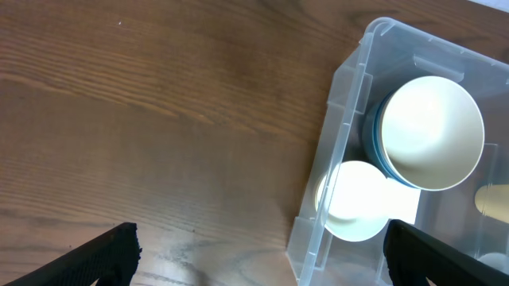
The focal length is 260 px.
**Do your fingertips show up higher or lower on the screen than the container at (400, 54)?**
lower

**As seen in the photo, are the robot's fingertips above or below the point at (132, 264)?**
above

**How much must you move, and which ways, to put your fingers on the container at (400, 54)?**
219 mm right / 23 mm up / 336 mm forward

